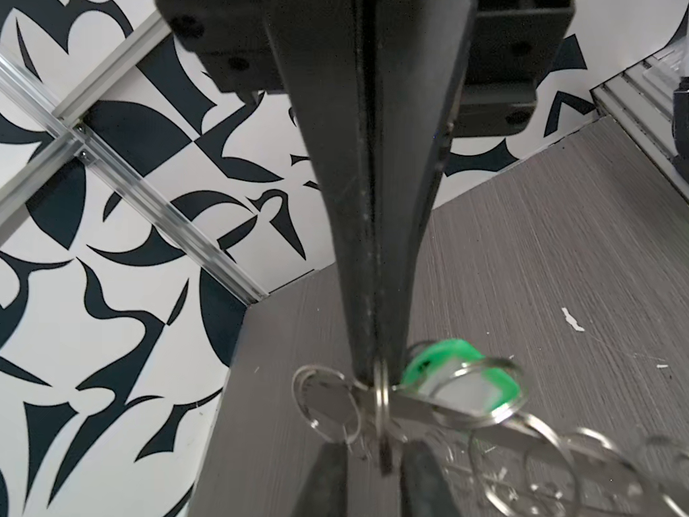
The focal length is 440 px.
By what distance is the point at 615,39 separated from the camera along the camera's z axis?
594 mm

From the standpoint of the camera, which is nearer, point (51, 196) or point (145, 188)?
point (51, 196)

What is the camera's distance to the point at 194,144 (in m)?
0.753

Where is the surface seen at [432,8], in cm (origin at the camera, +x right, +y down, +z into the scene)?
(1.9, -5.1, 9.1)

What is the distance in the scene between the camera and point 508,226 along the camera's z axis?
586mm

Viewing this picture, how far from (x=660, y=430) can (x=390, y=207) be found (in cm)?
38.0

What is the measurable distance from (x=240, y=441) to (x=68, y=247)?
372 millimetres

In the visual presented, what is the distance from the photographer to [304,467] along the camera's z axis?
0.563 m

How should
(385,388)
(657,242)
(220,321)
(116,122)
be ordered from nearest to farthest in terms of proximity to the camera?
(385,388), (657,242), (116,122), (220,321)

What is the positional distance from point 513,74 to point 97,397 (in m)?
0.689

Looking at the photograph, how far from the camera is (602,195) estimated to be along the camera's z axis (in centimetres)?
51.8

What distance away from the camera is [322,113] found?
0.093 metres

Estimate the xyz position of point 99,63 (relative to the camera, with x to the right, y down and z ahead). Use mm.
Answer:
(-369, -279, 670)

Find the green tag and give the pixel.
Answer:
[424,369]

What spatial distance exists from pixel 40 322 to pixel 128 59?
0.363m

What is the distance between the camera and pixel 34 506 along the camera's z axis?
55.2 cm

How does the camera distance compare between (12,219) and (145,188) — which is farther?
(145,188)

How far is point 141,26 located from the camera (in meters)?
0.624
